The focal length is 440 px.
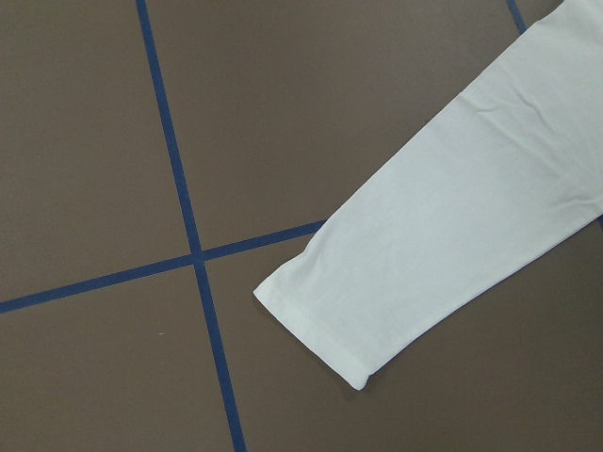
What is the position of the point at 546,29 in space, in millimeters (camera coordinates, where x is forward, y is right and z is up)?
(485, 272, 222)

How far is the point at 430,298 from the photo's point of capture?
41.0 cm

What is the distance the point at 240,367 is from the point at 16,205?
0.26m

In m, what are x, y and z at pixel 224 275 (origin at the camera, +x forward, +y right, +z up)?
(0.406, -0.072, -0.043)

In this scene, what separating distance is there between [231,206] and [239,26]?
19.9 centimetres

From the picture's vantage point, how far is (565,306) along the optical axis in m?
0.42

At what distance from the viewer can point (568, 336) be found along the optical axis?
1.343 feet

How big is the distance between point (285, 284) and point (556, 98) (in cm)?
35.0

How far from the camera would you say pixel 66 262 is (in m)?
0.40

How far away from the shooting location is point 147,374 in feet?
1.25

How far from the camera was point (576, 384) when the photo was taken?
0.40 metres

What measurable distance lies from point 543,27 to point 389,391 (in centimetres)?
42.5

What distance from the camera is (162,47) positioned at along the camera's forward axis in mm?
456

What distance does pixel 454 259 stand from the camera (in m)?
0.42

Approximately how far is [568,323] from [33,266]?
1.640ft

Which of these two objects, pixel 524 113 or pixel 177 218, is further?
pixel 524 113

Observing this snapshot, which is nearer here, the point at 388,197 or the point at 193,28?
the point at 388,197

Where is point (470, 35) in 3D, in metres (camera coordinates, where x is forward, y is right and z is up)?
(0.480, 0.185, 0.212)

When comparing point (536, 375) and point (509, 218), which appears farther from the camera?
point (509, 218)

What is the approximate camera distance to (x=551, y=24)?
486 millimetres

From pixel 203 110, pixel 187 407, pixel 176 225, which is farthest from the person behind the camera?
pixel 203 110

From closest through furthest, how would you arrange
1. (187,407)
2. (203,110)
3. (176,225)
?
(187,407), (176,225), (203,110)

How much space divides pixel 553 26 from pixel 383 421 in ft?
1.50
